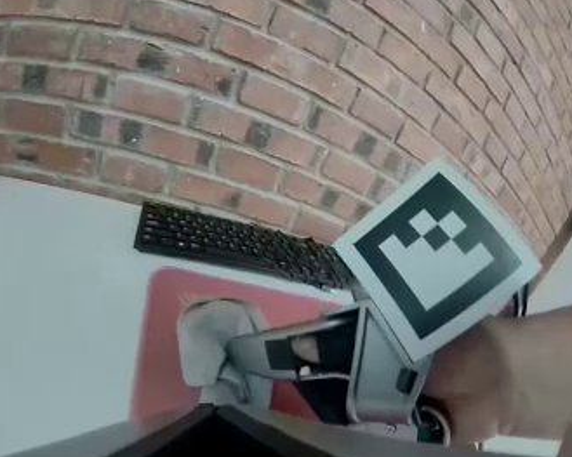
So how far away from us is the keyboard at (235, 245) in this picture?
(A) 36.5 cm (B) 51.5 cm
(A)
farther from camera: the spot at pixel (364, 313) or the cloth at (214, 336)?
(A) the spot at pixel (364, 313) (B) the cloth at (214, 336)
(B)
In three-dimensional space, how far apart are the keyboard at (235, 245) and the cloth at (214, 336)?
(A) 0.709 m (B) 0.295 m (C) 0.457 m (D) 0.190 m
(D)
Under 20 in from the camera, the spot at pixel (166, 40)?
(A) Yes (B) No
(A)
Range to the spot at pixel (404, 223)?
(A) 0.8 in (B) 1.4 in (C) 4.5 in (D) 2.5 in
(C)
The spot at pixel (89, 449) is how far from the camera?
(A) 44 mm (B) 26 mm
(A)
